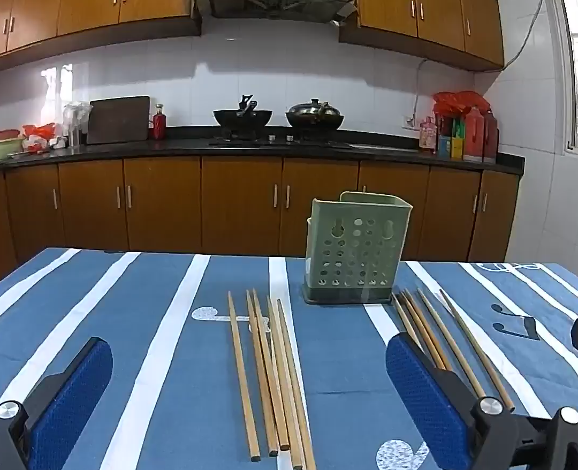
(1) For this image, determine the depth of the green perforated utensil holder @ [353, 256]. Give it in m. Answer in JSON.
Solution: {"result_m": 0.43}
(2) How much further from the camera does pixel [320, 55] appear to be than pixel [180, 23]? Give it in m. Answer in JSON.
Solution: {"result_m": 0.42}
(3) Check whether the distance from the camera to the blue striped tablecloth @ [121, 378] exceeds 0.1 m. Answer in JSON.
Solution: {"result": true}
(4) Which is farther out, pixel [480, 88] or the black counter @ [197, 147]? Answer in JSON.
Solution: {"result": "pixel [480, 88]"}
(5) What distance is there between the black counter @ [197, 147] and the green perforated utensil holder @ [353, 256]? Give it in m. Answer in JSON.
Solution: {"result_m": 1.25}
(6) Of pixel [39, 88] and pixel [47, 268], which is a longer way from the camera? Answer in JSON.
Solution: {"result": "pixel [39, 88]"}
